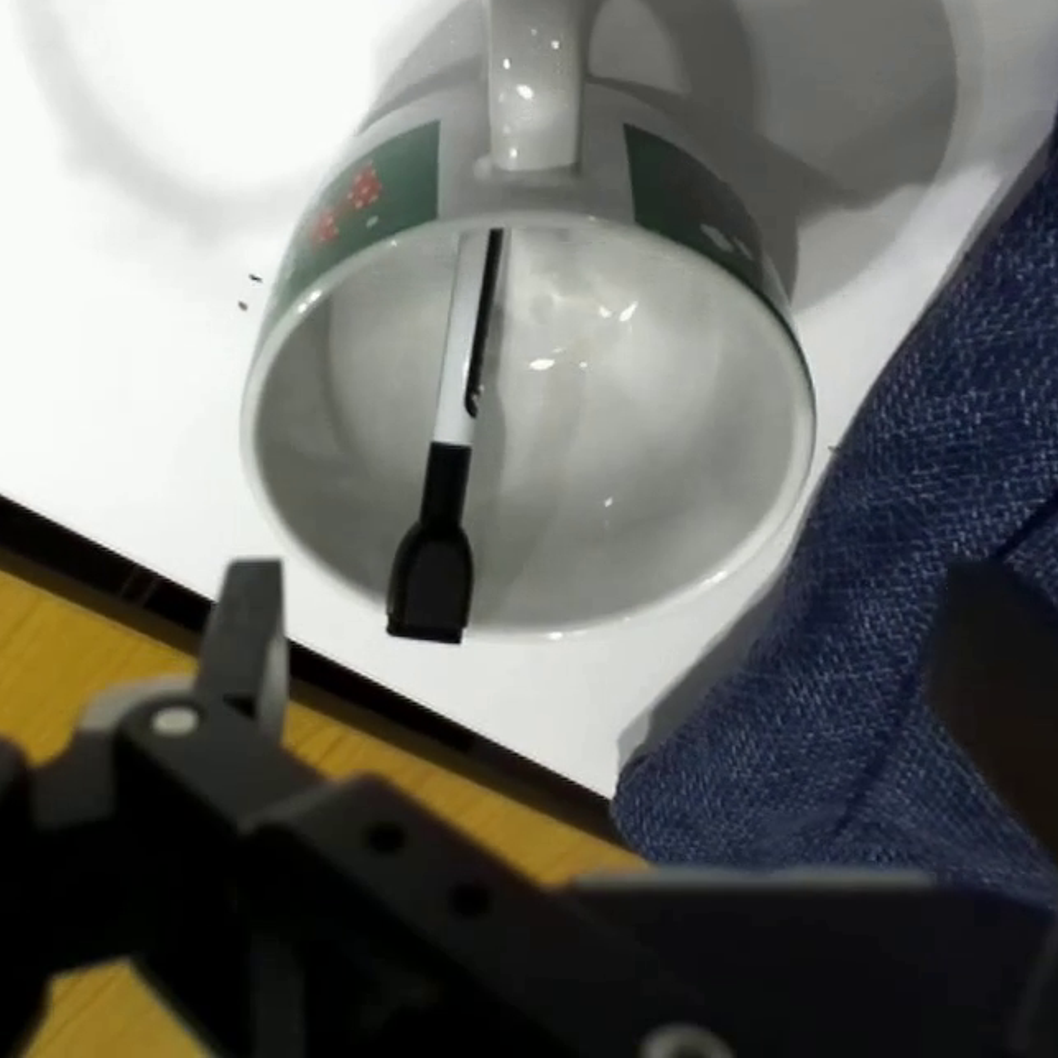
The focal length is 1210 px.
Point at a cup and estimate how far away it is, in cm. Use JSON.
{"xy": [642, 389], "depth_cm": 31.6}
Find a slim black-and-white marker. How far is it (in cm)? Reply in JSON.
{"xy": [430, 570], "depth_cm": 28.5}
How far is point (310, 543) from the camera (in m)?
0.28
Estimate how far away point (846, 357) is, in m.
0.34
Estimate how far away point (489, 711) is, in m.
0.47
